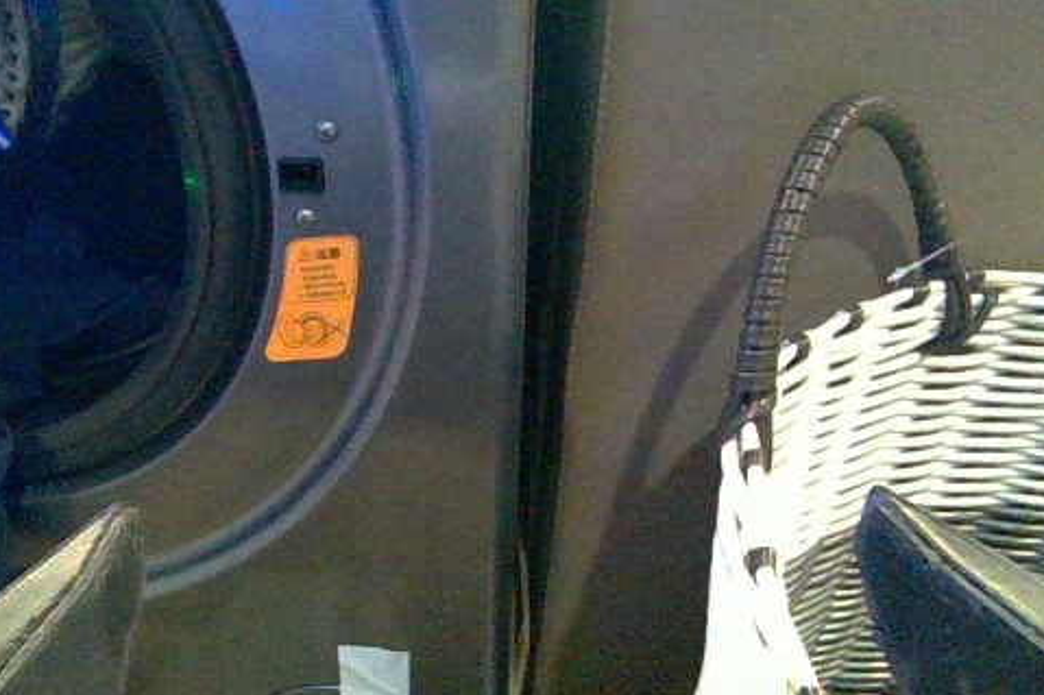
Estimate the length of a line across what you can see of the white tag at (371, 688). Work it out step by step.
Physical span ≈ 4.0 cm
Opposite edges: (341, 688), (408, 688)
Apparent span = 408 - 341 = 67 px
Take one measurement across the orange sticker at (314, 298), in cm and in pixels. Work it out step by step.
Physical span ≈ 3.2 cm
Opposite edges: (282, 292), (355, 307)
Apparent span = √((355 - 282)² + (307 - 292)²) = 75 px
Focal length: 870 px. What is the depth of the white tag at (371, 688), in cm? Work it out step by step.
Distance from the camera = focal length × physical span / apparent span = 870 × 4.0 / 67 = 51.9 cm
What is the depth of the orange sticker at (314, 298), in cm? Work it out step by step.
Distance from the camera = focal length × physical span / apparent span = 870 × 3.2 / 75 = 37.1 cm
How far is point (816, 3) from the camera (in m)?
0.309
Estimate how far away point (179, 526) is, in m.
0.453
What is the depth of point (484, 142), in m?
0.331
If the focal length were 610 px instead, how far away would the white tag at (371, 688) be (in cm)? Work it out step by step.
Distance from the camera = focal length × physical span / apparent span = 610 × 4.0 / 67 = 36.4 cm
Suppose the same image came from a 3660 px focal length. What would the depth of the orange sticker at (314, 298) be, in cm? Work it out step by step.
Distance from the camera = focal length × physical span / apparent span = 3660 × 3.2 / 75 = 156.2 cm
